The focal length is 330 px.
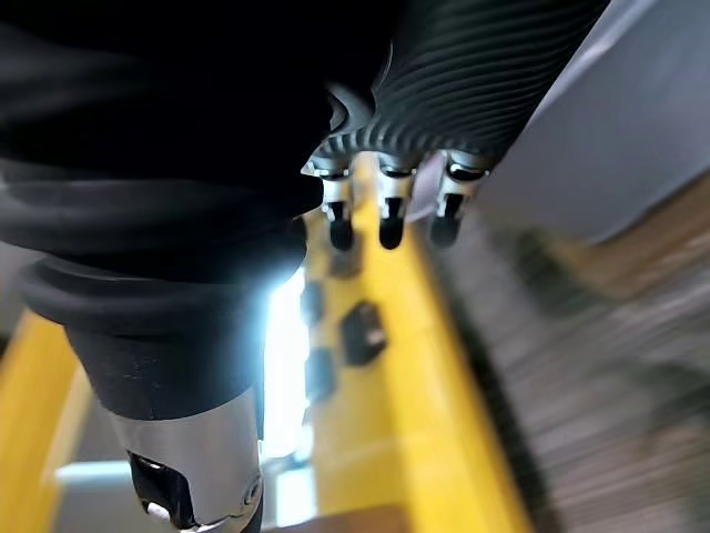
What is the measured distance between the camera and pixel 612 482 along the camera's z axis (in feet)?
1.658

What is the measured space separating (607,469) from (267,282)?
67.8 cm

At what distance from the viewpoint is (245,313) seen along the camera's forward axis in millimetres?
70

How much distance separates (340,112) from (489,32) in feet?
0.099

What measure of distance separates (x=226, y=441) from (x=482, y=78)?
10.3 centimetres

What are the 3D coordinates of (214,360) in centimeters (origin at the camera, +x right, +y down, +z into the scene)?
(-2.8, 1.7, 7.1)

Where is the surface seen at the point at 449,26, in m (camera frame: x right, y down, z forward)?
(0.018, -0.045, 0.059)

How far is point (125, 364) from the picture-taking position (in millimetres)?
65

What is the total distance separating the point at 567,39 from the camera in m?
0.064

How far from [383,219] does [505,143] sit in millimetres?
80

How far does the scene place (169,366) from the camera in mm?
67

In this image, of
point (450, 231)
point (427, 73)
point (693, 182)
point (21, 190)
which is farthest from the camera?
point (693, 182)

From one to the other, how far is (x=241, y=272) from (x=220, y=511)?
69 mm

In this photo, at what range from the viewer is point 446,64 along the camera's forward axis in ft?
0.218

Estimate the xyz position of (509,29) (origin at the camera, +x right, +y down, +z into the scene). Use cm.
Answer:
(2.9, -4.5, 6.0)

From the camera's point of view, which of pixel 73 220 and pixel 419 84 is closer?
pixel 73 220

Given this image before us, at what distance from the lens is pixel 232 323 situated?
69 mm

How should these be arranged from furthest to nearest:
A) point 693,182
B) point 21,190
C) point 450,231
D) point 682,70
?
point 693,182 → point 682,70 → point 450,231 → point 21,190

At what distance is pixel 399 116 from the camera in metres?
0.082

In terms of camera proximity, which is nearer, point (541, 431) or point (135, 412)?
point (135, 412)

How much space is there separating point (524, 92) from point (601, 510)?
0.684m

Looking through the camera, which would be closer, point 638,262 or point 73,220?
point 73,220

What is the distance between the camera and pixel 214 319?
6.5cm
